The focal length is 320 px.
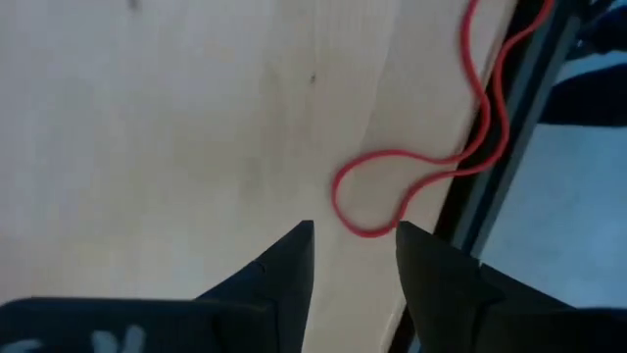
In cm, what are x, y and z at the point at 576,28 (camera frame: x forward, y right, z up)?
(12.7, 10.6, 6.1)

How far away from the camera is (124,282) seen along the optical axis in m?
0.146

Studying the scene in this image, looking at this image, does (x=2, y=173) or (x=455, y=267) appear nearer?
(x=455, y=267)

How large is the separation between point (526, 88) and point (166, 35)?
5.80 inches

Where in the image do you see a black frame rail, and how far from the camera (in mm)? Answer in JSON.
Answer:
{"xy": [509, 127], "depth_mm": 139}

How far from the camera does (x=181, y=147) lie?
0.129 m

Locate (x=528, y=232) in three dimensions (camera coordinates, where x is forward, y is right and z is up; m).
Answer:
(0.161, 0.109, -0.027)

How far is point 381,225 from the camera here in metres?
0.151

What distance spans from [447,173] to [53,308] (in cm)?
14.2

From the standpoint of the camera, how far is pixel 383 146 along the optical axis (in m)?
0.139

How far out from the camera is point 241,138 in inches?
5.15

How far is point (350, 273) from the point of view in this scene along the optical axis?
158mm

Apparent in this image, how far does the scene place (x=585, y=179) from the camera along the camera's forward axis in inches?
6.14

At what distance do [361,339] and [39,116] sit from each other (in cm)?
17.9

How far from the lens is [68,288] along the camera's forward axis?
142mm

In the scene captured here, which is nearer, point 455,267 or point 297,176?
point 455,267

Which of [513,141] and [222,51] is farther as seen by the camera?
[513,141]

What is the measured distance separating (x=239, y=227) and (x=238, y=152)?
35 millimetres
